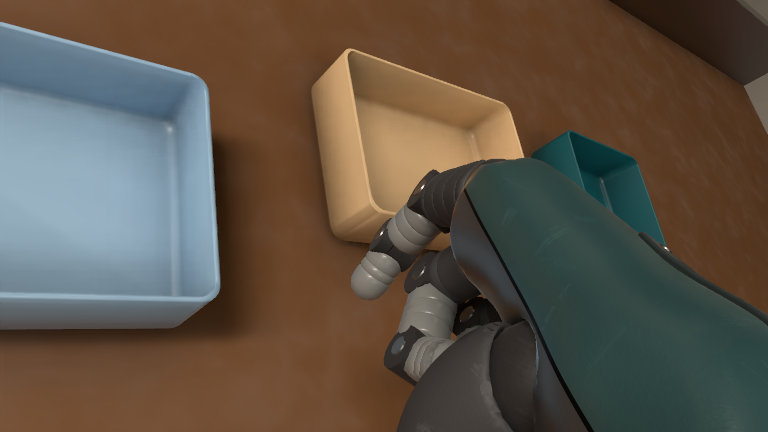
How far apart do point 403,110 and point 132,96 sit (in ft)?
0.757

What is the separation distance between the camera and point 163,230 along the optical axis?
315 millimetres

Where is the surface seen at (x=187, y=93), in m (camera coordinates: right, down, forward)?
(-0.111, -0.069, 0.322)

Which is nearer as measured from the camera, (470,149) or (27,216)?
(27,216)

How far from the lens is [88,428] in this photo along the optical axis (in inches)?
10.18

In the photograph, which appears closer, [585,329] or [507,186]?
[585,329]

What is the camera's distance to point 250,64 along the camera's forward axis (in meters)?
0.410

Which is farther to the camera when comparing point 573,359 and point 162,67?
point 162,67

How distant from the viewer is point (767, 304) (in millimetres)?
841

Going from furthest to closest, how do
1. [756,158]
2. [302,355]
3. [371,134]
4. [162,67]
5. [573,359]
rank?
[756,158]
[371,134]
[302,355]
[162,67]
[573,359]

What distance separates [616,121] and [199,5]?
58.1 cm

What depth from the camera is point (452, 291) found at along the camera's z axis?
177mm

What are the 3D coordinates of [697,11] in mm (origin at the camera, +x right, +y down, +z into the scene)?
(568, -371, 1037)

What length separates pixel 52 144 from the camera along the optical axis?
29.8 cm

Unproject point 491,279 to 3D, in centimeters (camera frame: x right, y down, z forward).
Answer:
(2.1, 1.3, 11.4)

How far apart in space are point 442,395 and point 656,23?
1134mm

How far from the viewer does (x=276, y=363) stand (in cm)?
32.7

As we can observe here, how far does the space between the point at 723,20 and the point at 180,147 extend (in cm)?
110.9

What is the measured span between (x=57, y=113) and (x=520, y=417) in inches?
11.92

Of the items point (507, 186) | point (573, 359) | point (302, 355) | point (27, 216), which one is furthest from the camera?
point (302, 355)

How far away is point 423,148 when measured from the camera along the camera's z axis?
0.487m

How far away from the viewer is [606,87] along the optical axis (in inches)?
31.66
